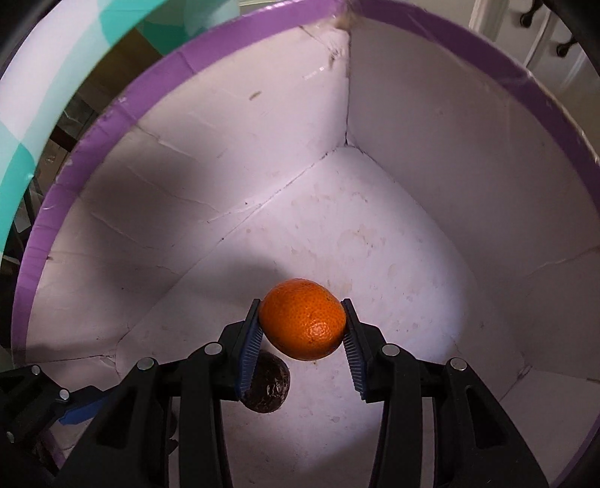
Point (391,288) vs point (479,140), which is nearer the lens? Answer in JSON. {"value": "point (479,140)"}
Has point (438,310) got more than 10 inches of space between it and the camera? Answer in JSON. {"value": false}
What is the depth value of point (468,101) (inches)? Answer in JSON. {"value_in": 2.9}
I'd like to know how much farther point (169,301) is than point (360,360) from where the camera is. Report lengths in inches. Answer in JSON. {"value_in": 3.7}
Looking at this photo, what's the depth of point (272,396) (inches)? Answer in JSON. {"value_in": 4.2}
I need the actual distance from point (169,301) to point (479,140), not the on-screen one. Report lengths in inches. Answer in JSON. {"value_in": 9.5}
